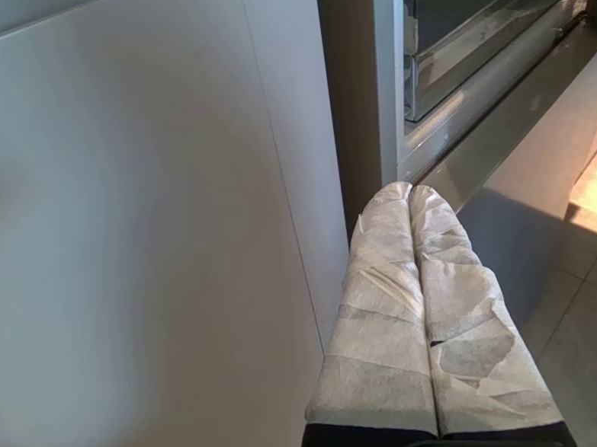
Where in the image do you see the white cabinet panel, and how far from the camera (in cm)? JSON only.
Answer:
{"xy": [90, 237], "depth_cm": 27.7}

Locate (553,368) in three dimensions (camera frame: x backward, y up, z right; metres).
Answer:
(-1.039, -0.327, 0.572)

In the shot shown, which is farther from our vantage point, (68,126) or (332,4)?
(332,4)

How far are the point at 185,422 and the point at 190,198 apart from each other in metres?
0.191

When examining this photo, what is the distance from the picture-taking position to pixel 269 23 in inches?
12.10

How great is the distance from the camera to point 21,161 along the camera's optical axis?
23.8cm

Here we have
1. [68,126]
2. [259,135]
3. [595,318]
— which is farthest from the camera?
[595,318]

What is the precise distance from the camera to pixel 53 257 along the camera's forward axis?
267mm

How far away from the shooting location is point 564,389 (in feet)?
3.289

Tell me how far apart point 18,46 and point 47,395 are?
0.188m

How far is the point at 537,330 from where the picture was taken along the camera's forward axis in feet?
3.647

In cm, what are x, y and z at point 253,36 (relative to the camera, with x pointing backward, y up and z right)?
(-30.1, 11.1, -2.5)

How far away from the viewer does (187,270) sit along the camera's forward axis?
1.107 ft

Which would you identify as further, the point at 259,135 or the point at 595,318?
the point at 595,318

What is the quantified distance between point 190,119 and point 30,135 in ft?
0.275

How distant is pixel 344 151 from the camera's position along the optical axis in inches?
18.81

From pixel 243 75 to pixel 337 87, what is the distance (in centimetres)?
14.5

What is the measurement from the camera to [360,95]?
1.410 feet
